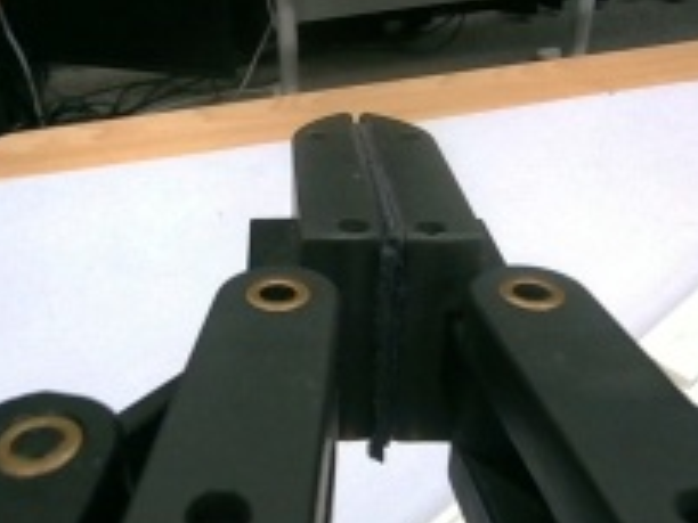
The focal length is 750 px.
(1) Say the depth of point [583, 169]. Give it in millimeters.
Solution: Around 404 mm
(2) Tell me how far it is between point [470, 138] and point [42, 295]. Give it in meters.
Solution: Around 0.250 m
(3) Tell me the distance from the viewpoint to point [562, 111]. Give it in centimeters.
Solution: Around 46.2 cm
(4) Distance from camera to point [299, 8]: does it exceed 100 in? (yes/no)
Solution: No
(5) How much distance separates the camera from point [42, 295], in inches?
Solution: Around 12.9 in
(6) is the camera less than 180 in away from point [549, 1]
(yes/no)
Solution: Yes
